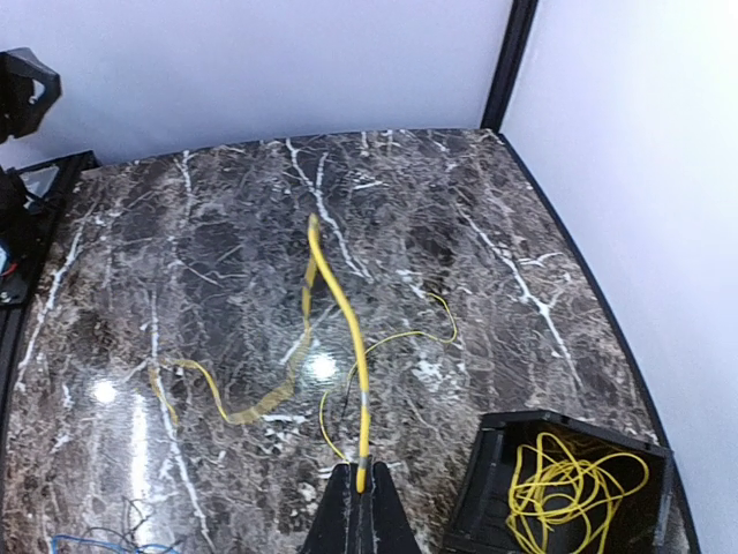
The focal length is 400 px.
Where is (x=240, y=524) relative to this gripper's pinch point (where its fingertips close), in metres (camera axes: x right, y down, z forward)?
(-0.099, 0.155, 0.184)

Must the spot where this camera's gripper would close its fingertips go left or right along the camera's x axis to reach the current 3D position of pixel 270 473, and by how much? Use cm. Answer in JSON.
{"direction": "left", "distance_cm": 7.6}

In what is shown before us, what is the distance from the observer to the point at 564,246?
0.479 meters

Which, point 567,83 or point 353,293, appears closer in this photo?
point 353,293

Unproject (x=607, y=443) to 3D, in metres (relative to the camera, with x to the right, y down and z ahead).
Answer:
(0.204, 0.136, 0.260)

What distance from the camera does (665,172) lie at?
1.084 ft

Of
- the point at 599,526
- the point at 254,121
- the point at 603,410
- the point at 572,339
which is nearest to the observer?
the point at 599,526

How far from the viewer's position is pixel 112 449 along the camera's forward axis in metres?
0.300

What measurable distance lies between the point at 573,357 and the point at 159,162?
0.621 m

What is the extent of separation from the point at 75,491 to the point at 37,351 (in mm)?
172

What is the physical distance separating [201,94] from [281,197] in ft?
0.762

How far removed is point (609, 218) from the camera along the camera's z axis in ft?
1.425

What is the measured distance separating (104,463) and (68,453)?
0.149ft

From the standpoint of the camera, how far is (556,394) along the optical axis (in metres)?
0.360

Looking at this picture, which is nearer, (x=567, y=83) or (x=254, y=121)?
(x=567, y=83)

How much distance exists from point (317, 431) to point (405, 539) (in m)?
0.296

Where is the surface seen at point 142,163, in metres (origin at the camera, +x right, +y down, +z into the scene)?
(-0.336, -0.178, 0.536)

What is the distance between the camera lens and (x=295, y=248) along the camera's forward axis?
0.450 meters

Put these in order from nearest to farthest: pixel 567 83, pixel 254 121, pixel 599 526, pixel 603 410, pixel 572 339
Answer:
1. pixel 599 526
2. pixel 603 410
3. pixel 572 339
4. pixel 567 83
5. pixel 254 121

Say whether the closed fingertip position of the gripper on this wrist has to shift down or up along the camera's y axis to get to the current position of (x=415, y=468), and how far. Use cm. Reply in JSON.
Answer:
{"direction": "down", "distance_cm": 11.4}

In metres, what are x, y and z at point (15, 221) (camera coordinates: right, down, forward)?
(-0.437, -0.072, 0.368)

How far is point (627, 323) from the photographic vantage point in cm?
41.8

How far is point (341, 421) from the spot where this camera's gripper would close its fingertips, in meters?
0.257

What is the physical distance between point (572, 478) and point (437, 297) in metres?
0.236

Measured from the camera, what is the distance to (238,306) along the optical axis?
401 mm

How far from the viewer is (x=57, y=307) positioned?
38.0cm

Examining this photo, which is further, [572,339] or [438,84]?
[438,84]
